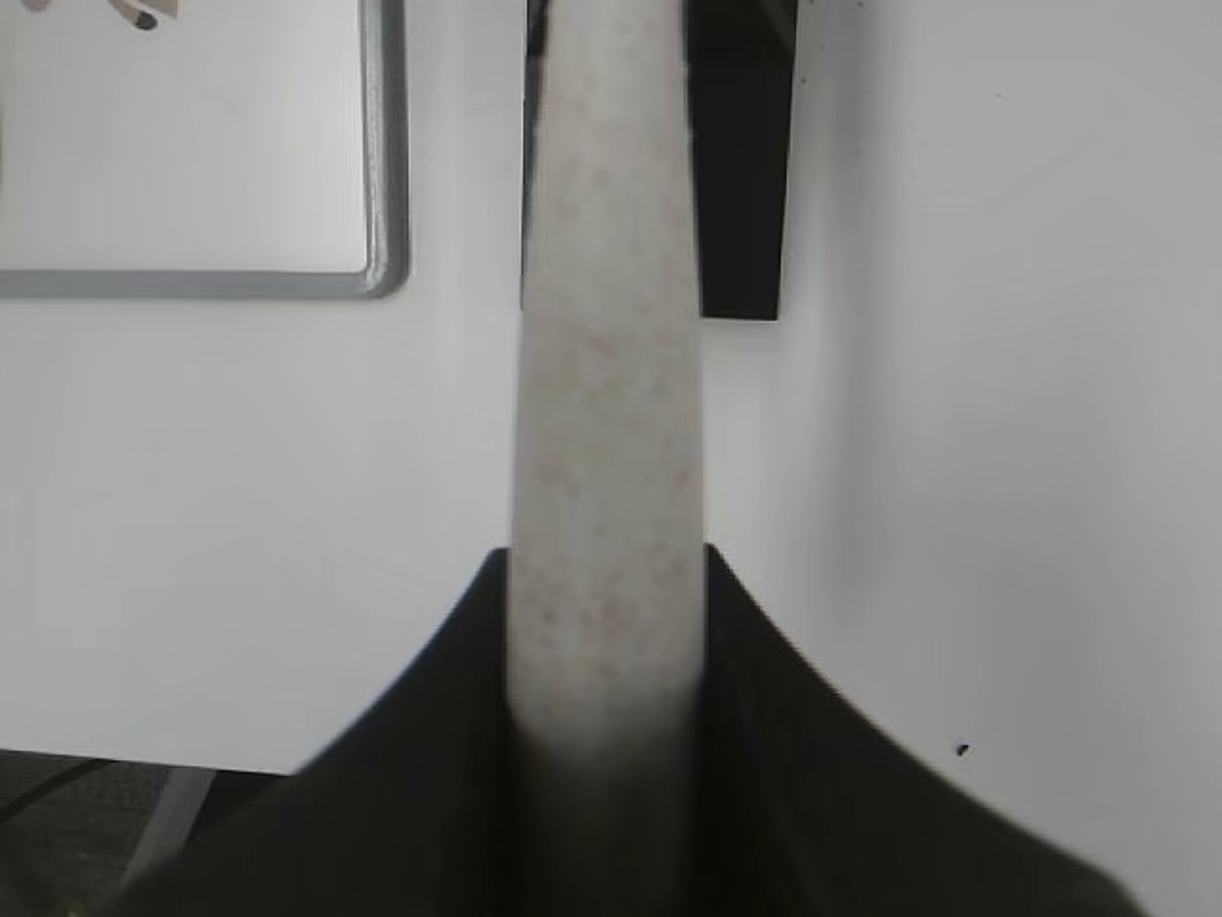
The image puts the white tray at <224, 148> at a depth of 28.8 cm.
